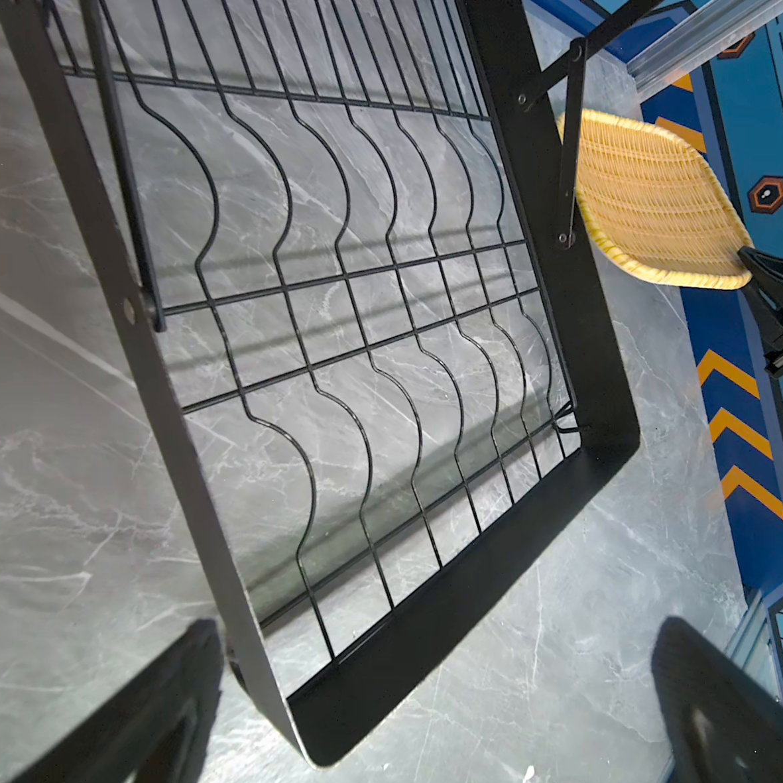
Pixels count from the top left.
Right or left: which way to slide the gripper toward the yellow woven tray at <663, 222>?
Right

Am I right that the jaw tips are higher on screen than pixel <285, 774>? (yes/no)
Yes

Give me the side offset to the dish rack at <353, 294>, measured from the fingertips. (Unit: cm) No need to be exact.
Left by 5 centimetres

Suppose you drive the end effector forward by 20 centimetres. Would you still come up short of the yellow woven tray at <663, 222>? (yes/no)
Yes

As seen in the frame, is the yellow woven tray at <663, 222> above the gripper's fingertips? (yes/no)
Yes

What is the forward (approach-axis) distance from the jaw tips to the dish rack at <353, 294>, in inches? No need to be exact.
7 inches

